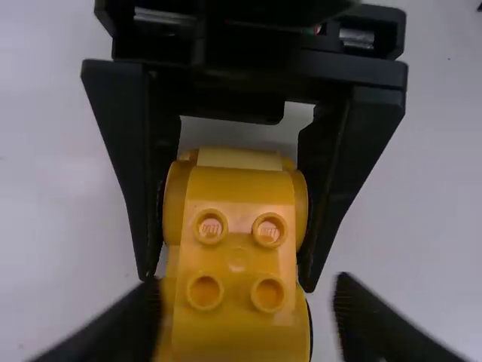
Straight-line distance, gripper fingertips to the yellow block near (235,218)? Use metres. 0.027
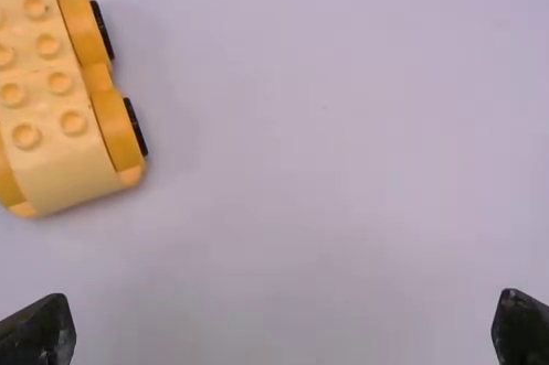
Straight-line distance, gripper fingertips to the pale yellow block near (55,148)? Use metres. 0.107
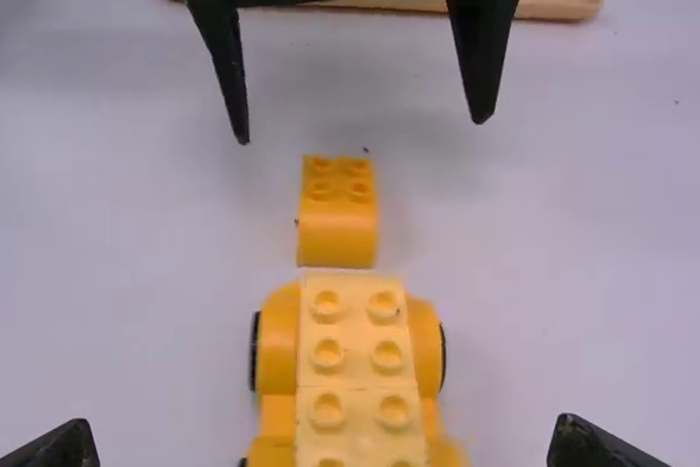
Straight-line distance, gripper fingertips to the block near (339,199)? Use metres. 0.115
